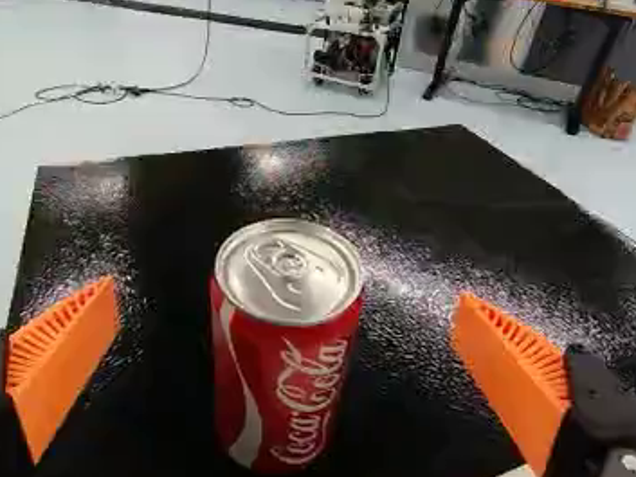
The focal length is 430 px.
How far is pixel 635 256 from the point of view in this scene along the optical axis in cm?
37.0

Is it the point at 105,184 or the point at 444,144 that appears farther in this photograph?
the point at 444,144

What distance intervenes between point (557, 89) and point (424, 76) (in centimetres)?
91.8

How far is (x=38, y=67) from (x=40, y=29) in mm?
936

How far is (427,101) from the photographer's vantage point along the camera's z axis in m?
2.91

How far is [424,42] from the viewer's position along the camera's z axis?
3.25 m

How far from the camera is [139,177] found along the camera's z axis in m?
0.37

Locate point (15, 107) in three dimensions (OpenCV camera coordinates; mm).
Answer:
(-1622, -700, 2144)

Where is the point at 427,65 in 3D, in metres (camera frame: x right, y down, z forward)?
(0.846, -1.347, 3.321)

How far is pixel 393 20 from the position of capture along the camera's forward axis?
281.6 cm

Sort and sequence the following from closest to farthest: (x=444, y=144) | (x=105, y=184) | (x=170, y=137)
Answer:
(x=105, y=184) < (x=444, y=144) < (x=170, y=137)

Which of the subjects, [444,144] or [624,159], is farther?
[624,159]

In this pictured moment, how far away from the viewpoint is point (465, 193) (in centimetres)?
41.8

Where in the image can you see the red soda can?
(289, 371)

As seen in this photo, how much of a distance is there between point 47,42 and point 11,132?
4.958 feet

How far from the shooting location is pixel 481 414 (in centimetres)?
24.7

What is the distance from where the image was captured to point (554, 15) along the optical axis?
9.340ft

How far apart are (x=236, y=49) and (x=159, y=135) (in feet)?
5.25
